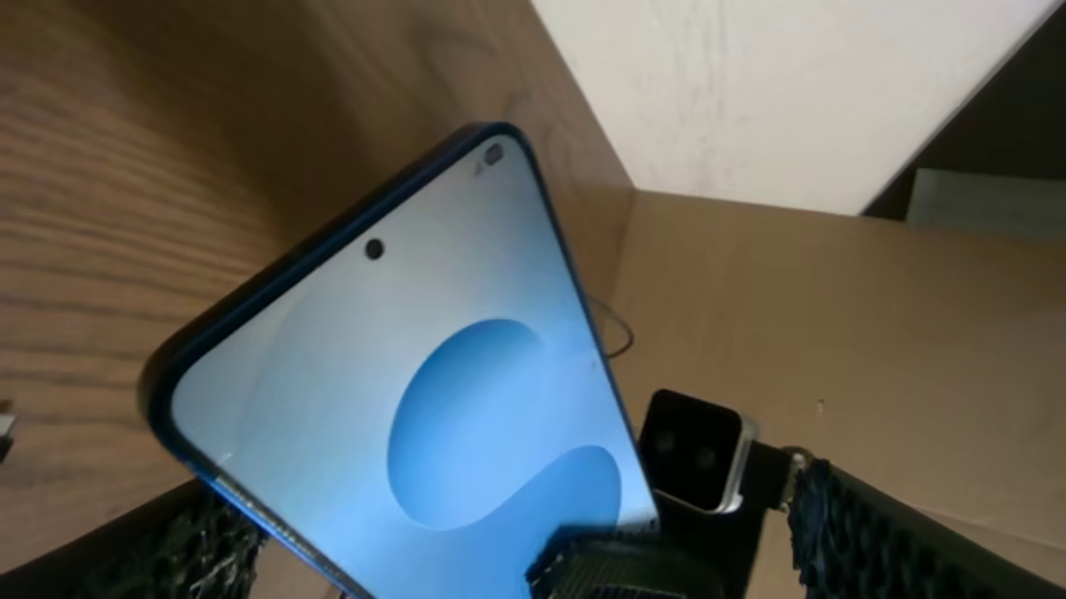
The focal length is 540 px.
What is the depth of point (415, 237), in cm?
8.9
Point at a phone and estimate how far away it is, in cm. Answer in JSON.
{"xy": [383, 396], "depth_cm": 9.0}
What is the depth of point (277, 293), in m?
0.07
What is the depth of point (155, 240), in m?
0.21
